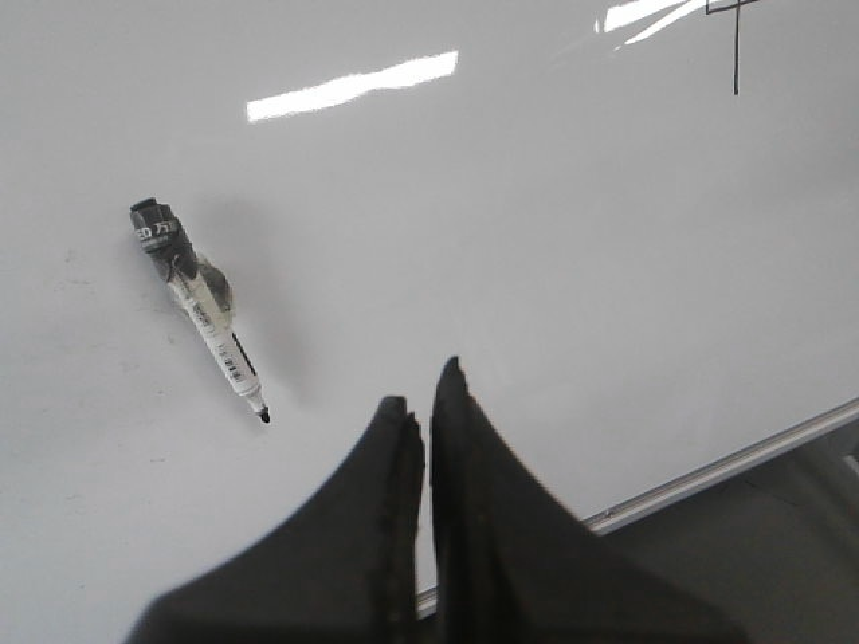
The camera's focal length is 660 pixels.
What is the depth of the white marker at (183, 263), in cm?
34.9
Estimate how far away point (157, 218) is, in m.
0.322
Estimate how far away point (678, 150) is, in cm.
43.4
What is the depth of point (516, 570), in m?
0.062
